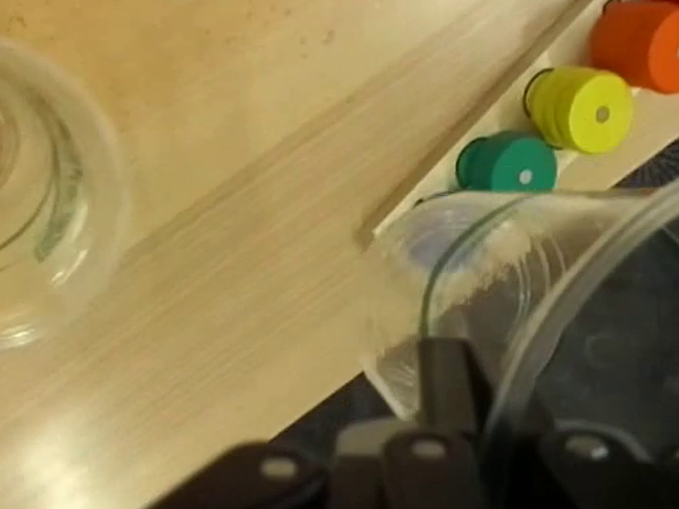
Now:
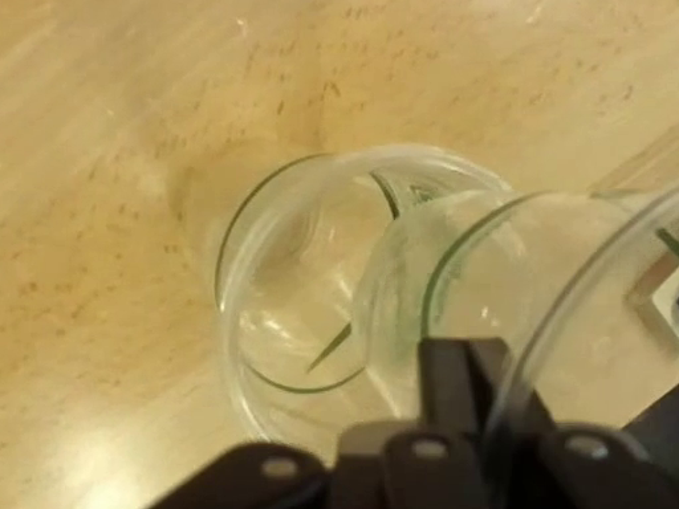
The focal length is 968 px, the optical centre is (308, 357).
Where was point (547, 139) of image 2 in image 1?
[249, 78]
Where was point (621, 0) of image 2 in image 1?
out of view
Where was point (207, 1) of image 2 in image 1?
out of view
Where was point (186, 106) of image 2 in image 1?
out of view
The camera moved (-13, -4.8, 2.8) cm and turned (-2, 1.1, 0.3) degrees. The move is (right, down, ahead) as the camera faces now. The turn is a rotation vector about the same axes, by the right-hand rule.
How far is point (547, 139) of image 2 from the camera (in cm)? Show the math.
Same point in image 1: (249, 78)
Lens distortion: small
Corrected for the turn = (249, 78) rotated by (2, -1.1, -0.3) degrees = (228, 41)
Disparity in x = 228 - 547 = -319 px
Pixels from centre = 228 - 308 = -80 px
Depth = (focal length * move right - pixels from centre * move ahead) / disparity = (968 * (-13) - (-80) * 2.8) / (-319) = (-12584 - (-224)) / (-319) = -12360 / (-319) = 38.7 cm
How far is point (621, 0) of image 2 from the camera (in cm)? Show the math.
Same point in image 1: out of view, so can't triangulate
Depth: about 37.4 cm
